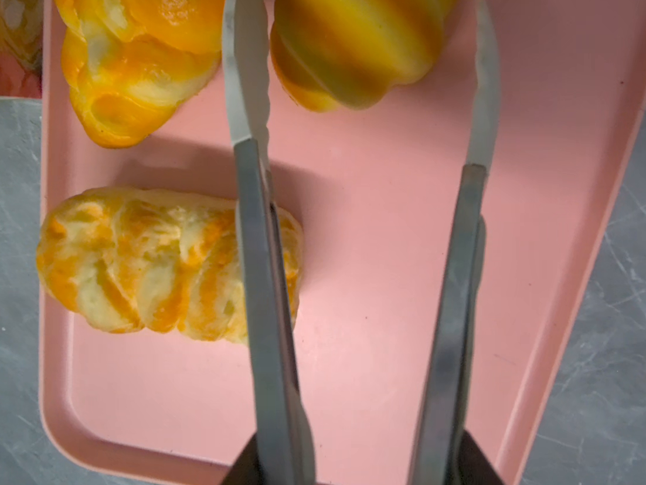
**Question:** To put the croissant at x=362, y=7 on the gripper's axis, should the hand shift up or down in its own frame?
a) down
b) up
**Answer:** b)

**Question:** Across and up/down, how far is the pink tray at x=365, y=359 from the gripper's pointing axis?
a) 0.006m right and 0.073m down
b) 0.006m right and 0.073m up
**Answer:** a)

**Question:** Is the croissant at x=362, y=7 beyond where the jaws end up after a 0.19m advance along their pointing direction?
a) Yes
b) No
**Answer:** b)

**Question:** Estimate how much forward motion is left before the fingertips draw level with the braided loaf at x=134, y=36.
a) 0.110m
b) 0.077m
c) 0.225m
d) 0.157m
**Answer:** a)

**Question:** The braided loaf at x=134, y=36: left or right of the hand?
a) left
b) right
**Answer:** a)

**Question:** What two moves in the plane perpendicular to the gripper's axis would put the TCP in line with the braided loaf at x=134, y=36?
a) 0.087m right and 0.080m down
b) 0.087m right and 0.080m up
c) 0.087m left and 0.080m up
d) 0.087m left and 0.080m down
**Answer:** c)

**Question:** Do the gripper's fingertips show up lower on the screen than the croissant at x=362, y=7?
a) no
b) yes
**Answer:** b)

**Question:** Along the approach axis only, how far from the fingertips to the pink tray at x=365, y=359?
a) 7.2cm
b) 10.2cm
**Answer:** b)

